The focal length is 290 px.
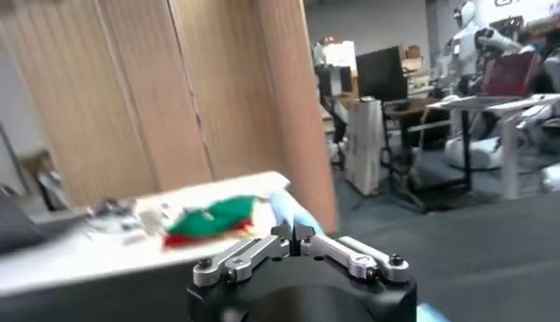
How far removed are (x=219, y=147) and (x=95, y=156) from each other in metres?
0.786

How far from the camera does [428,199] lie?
92.38 inches

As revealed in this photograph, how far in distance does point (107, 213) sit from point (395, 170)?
7.145 feet

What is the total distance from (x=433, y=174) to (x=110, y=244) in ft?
9.486

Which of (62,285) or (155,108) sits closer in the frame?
(62,285)

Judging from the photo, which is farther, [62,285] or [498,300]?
[62,285]

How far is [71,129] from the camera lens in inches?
66.75

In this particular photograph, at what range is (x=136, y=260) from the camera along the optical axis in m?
0.678

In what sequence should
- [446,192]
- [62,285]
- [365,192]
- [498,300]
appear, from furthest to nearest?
[365,192]
[446,192]
[62,285]
[498,300]

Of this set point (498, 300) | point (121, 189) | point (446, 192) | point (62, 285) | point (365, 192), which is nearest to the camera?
point (498, 300)

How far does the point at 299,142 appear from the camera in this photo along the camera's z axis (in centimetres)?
170.0

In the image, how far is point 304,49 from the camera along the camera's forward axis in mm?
1348

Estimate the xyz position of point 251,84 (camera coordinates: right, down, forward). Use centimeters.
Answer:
(-17.8, -47.5, 176.2)

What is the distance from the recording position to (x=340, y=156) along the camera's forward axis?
11.960ft

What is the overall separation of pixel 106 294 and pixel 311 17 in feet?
23.345

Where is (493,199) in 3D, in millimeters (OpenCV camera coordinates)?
(1591, 282, 2120)

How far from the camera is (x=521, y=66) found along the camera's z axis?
61.41 inches

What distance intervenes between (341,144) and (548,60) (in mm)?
2137

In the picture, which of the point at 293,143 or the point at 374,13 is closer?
the point at 293,143

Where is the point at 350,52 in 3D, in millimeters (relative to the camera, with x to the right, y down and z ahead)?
(1636, -2570, 6699)

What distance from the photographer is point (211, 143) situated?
1.707 metres

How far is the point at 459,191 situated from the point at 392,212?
0.614 meters

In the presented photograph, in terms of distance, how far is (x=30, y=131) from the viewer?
3198mm
